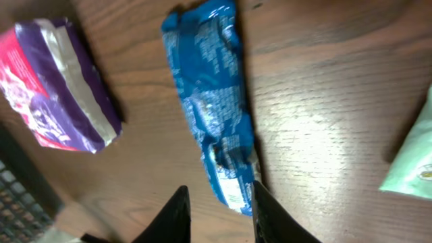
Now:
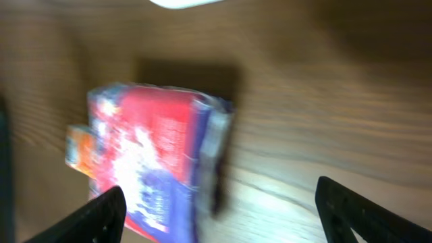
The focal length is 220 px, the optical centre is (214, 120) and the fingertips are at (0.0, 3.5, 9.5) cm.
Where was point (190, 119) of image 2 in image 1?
[19, 44]
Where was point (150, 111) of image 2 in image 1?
[1, 51]
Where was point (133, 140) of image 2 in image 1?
[9, 79]
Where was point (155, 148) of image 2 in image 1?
[20, 79]
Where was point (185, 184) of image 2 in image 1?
[53, 98]
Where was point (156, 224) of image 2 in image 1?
[62, 136]
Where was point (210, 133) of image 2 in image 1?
[48, 50]
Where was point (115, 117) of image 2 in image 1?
out of view
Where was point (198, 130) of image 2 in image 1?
[32, 50]
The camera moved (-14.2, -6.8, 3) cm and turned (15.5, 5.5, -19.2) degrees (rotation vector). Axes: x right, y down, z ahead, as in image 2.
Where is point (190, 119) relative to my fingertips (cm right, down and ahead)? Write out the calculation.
Same point in image 1: (19, 44)
Lens distortion: small
Without the rotation = (19, 44) rotated by (-15.5, -5.5, 19.2) degrees = (26, 40)
Parallax in x = 26 − 190 = -164 px
Pixels from centre = 26 − 214 = -188 px
Depth = (focal length × move right − pixels from centre × move ahead) ÷ parallax = (220 × (-14.2) − (-188) × 3) ÷ (-164) = (-3124 − (-564)) ÷ (-164) = -2560 ÷ (-164) = 15.6 cm
Right of the camera = (x − centre x) × depth ÷ focal length = (190 − 214) × 15.6 ÷ 220 = -1.7 cm
Down from the camera = (y − centre y) × depth ÷ focal length = (119 − 120) × 15.6 ÷ 220 = -0.1 cm
From the fingertips = (right, down, depth) − fingertips = (-1.7, -0.1, 15.6) − (0.0, 3.5, 9.5) = (-1.7, -3.6, 6.1) cm
Between the fingers? no
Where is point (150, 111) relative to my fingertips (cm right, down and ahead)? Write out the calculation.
Same point in image 1: (1, 51)
Lens distortion: small
Without the rotation = (1, 51) rotated by (-15.5, -5.5, 19.2) degrees = (5, 40)
Parallax in x = 5 − 150 = -145 px
Pixels from centre = 5 − 214 = -209 px
Depth = (focal length × move right − pixels from centre × move ahead) ÷ parallax = (220 × (-14.2) − (-209) × 3) ÷ (-145) = (-3124 − (-627)) ÷ (-145) = -2497 ÷ (-145) = 17.2 cm
Right of the camera = (x − centre x) × depth ÷ focal length = (150 − 214) × 17.2 ÷ 220 = -5.0 cm
Down from the camera = (y − centre y) × depth ÷ focal length = (111 − 120) × 17.2 ÷ 220 = -0.7 cm
From the fingertips = (right, down, depth) − fingertips = (-5.0, -0.7, 17.2) − (0.0, 3.5, 9.5) = (-5.0, -4.2, 7.7) cm
Between the fingers? no
